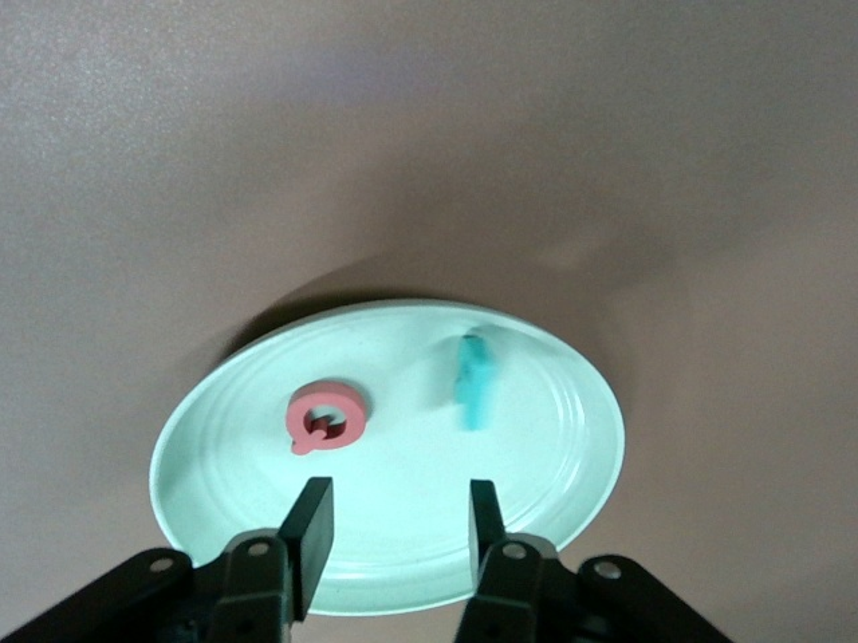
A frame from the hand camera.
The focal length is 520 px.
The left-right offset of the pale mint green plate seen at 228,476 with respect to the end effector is 3 in left.
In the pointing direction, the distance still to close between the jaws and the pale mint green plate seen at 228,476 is 3 in.
